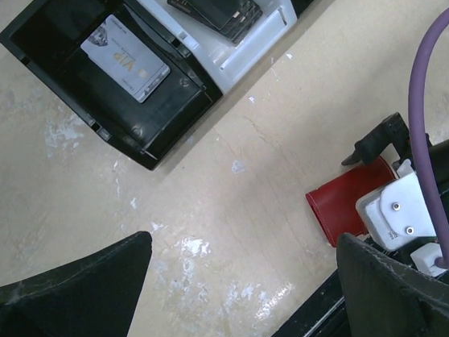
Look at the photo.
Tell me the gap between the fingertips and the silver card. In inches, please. It measures 12.9 inches.
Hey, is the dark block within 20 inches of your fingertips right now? Yes
